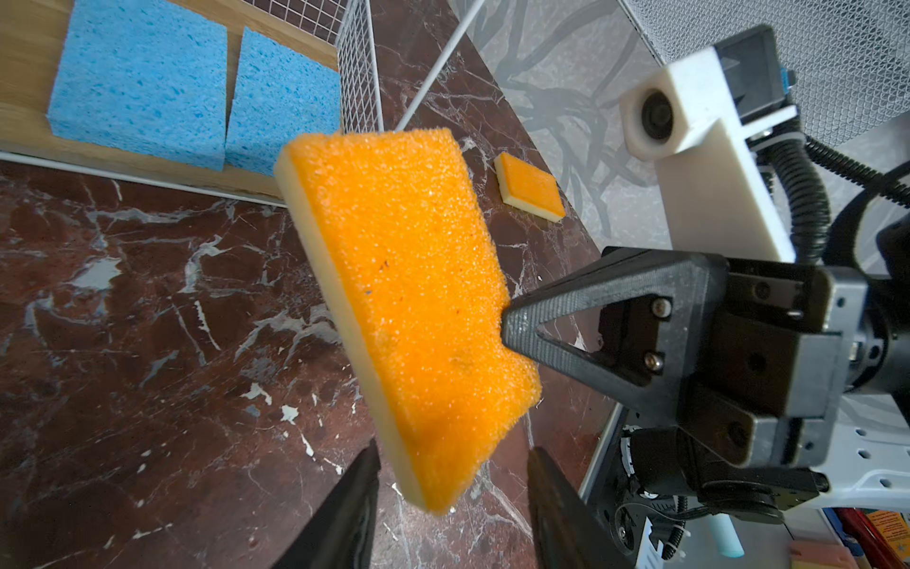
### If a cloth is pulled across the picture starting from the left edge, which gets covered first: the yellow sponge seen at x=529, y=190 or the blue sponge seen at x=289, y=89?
the blue sponge

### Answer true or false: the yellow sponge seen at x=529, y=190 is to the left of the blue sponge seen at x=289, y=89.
false

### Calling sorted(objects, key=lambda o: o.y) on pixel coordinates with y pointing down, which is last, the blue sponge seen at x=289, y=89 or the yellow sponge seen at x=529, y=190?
the yellow sponge

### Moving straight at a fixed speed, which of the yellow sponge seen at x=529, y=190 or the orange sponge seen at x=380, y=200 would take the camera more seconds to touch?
the yellow sponge

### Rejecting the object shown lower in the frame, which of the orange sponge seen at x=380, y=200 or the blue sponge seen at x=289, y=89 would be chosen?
the blue sponge

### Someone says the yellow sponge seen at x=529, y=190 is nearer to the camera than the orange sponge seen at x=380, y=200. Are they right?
no

